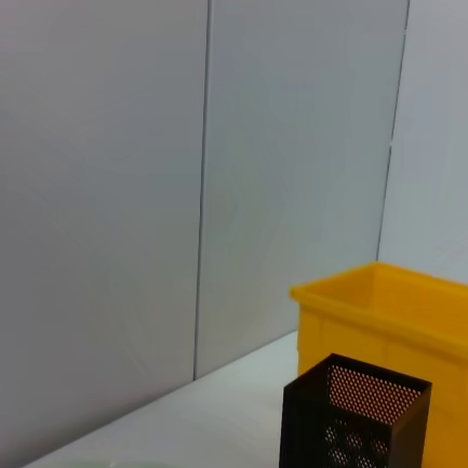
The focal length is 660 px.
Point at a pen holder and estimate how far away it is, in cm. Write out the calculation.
Location: (348, 450)
Endpoints: (281, 434), (423, 444)
Span in pixels = sqrt((423 - 281)^2 + (444 - 434)^2) = 142 px
True span: about 9.2 cm
Distance = focal length * true span / span in pixels = 660 * 9.2 / 142 = 42.8 cm
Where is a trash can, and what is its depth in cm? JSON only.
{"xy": [441, 369], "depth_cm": 48.8}
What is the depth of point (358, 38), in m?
0.782
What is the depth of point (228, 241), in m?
0.662
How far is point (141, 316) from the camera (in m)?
0.586
